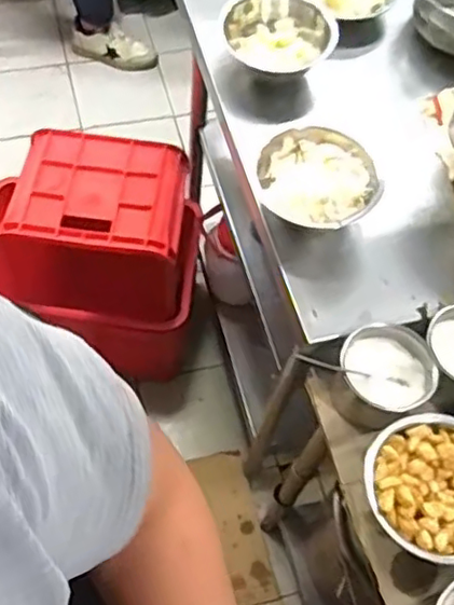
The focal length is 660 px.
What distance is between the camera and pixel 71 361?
279 mm

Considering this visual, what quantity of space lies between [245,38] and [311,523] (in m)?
0.862

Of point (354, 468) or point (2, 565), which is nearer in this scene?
point (2, 565)

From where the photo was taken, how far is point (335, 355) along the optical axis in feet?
2.686

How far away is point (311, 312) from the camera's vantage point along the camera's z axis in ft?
2.725

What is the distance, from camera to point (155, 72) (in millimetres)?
2019

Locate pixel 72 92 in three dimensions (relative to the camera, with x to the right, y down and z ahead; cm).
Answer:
(-46.6, -62.2, 201.8)

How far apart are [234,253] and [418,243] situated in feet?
1.677

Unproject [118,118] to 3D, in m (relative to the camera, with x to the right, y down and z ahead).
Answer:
(-0.324, -0.535, 1.979)

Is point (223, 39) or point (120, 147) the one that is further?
point (120, 147)

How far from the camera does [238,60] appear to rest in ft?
3.296

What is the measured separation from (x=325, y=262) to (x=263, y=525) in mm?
741

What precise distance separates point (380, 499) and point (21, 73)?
1.752 meters

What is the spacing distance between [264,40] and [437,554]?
0.757 m

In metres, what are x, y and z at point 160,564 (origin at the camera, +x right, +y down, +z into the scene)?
(-0.042, 0.163, 0.391)

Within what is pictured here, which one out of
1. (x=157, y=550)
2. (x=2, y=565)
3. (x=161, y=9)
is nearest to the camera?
(x=2, y=565)

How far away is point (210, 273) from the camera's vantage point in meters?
1.423

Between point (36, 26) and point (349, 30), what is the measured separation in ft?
4.263

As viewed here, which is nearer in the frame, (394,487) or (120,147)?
(394,487)

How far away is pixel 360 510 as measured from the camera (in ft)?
2.495

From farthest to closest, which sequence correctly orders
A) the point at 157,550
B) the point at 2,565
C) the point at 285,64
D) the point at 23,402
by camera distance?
the point at 285,64, the point at 157,550, the point at 23,402, the point at 2,565

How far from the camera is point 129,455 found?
318mm

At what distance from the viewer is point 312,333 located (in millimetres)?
822
